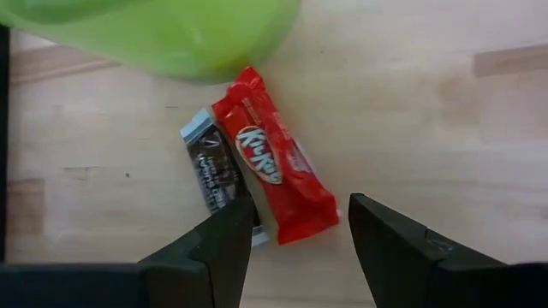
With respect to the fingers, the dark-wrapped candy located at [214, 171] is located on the left.
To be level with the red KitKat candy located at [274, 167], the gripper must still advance three centimetres.
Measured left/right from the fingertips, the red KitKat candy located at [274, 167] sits one centimetre to the left.
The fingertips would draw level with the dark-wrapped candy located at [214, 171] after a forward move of four centimetres.
